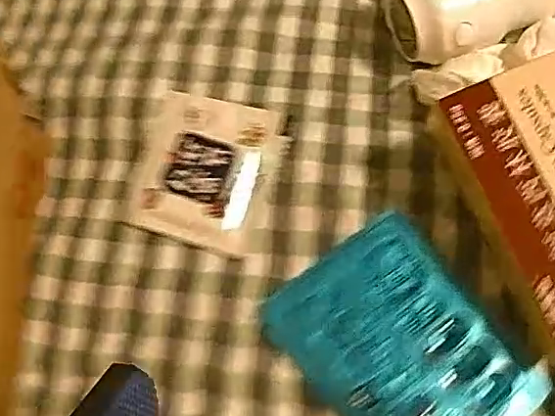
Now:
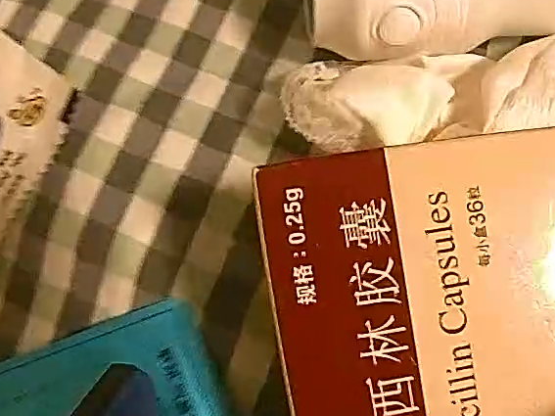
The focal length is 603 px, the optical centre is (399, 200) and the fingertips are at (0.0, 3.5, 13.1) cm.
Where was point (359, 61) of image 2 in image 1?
[448, 58]
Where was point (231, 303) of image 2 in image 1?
[423, 203]
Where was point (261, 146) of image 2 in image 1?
[403, 122]
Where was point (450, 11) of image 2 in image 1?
[487, 19]
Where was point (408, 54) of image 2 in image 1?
[473, 47]
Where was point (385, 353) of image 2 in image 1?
[521, 169]
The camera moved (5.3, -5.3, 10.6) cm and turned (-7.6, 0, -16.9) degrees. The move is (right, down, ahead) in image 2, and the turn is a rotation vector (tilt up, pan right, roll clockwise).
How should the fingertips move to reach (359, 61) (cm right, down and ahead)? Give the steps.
Match in image 1: (448, 58)
Lens distortion: small
Corrected for the turn = (448, 58) rotated by (7.6, 0, 16.9) degrees = (503, -7)
Shift in x = 503 - 359 = 144 px
Pixels from centre = 503 - 399 = 104 px
Depth = (focal length * move right - pixels from centre * move ahead) / shift = (603 * 5.3 - 104 * 10.6) / 144 = (3195.9 - 1102.4) / 144 = 2093.5 / 144 = 14.5 cm
Right of the camera = (x - centre x) * depth / focal length = (359 - 399) * 14.5 / 603 = -1.0 cm
Down from the camera = (y - centre y) * depth / focal length = (61 - 200) * 14.5 / 603 = -3.3 cm
From the fingertips = (right, down, depth) - fingertips = (-1.0, -3.3, 14.5) - (0.0, 3.5, 13.1) = (-1.0, -6.8, 1.4) cm
Between the fingers? no
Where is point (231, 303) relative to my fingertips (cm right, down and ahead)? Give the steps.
Match in image 1: (423, 203)
Lens distortion: small
Corrected for the turn = (423, 203) rotated by (7.6, 0, 16.9) degrees = (433, 131)
Shift in x = 433 - 231 = 202 px
Pixels from centre = 433 - 399 = 34 px
Depth = (focal length * move right - pixels from centre * move ahead) / shift = (603 * 5.3 - 34 * 10.6) / 202 = (3195.9 - 360.4) / 202 = 2835.5 / 202 = 14.0 cm
Right of the camera: about -4.1 cm
Down from the camera: about 2.5 cm
From the fingertips = (right, down, depth) - fingertips = (-4.1, 2.5, 14.0) - (0.0, 3.5, 13.1) = (-4.1, -1.0, 0.9) cm
Between the fingers? maybe
